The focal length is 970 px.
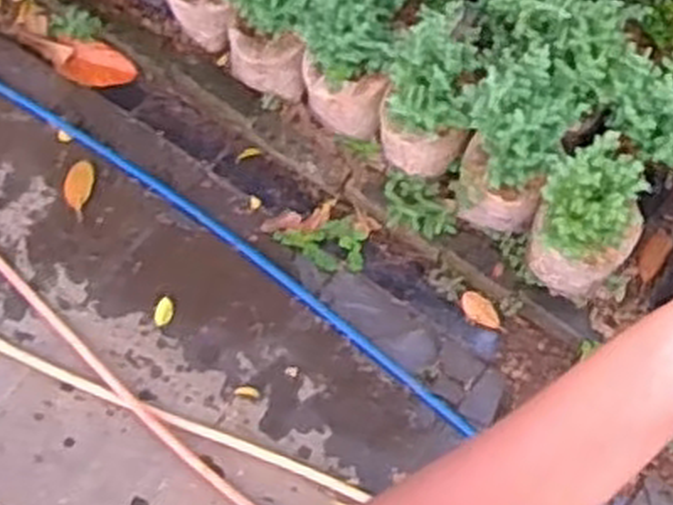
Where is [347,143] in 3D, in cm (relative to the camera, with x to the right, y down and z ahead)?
(1.9, -17.6, 158.3)

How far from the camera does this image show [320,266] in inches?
62.20

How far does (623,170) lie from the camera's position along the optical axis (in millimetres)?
1271

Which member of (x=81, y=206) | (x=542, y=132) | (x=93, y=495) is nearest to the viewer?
(x=542, y=132)

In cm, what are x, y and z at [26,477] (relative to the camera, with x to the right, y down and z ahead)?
(-44.0, 32.1, 147.4)

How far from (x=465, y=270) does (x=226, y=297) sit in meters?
0.379

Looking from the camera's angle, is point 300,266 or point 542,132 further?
point 300,266

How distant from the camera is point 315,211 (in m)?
1.622

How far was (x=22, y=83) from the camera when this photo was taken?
1771 millimetres

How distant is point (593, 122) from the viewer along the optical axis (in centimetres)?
140.6

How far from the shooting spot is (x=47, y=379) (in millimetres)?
1530

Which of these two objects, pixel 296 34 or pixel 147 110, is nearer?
pixel 296 34

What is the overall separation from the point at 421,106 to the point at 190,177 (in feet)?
1.557

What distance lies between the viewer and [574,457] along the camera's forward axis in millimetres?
453

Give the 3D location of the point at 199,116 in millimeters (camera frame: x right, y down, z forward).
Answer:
(-230, -231, 1687)

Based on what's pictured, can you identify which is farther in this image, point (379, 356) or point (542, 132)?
point (379, 356)

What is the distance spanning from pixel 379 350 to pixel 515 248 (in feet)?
0.876

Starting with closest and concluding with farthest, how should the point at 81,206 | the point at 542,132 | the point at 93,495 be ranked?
1. the point at 542,132
2. the point at 93,495
3. the point at 81,206

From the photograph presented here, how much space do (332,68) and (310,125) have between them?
159mm

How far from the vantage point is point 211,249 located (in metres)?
1.590

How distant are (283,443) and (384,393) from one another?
16.7 cm

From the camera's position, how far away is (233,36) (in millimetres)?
1583

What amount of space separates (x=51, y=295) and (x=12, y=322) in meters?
0.067
